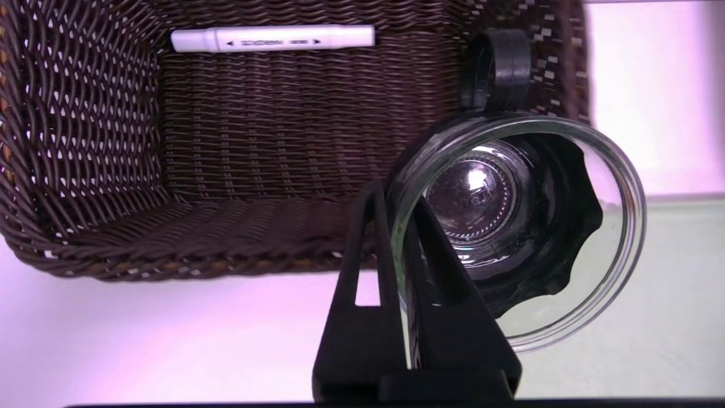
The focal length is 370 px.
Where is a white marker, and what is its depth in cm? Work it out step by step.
Location: (272, 38)
Endpoints: (171, 41), (375, 35)
Span in pixels = sqrt((375 - 171)^2 + (41 - 35)^2) = 204 px
Real span ≈ 15.2 cm
Distance from the camera = focal length * real span / span in pixels = 370 * 15.2 / 204 = 27.6 cm
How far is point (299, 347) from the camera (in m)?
0.273
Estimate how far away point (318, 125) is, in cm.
27.8
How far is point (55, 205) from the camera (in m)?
0.192
